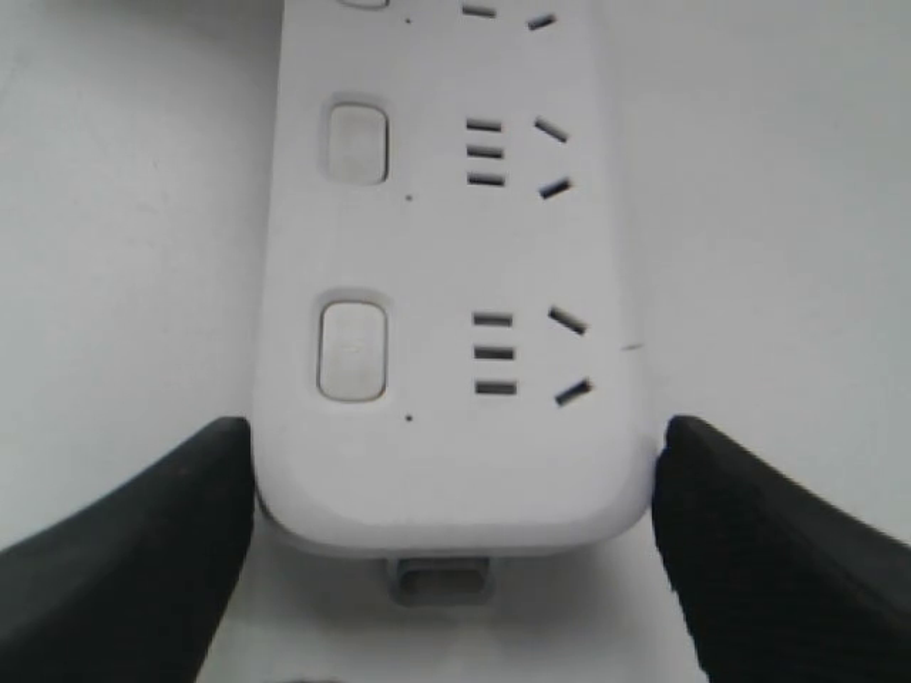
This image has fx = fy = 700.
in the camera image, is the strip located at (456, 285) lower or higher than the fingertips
higher
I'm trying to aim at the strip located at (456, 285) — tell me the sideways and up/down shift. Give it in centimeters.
0 left; 4 up
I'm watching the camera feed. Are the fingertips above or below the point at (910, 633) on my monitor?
above
